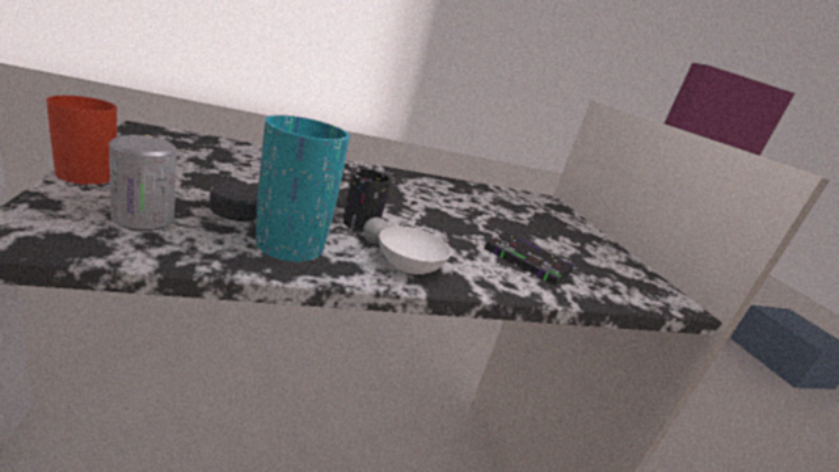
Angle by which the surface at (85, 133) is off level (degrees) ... 89
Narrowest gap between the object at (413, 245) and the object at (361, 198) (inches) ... 2
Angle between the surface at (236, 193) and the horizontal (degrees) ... 1
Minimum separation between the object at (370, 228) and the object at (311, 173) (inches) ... 3
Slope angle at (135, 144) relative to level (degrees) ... 1
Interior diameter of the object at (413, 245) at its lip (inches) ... 4
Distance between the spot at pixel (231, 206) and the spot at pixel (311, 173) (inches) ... 7
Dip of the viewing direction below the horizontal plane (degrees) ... 23
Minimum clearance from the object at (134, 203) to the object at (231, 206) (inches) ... 2
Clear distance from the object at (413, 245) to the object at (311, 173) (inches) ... 3
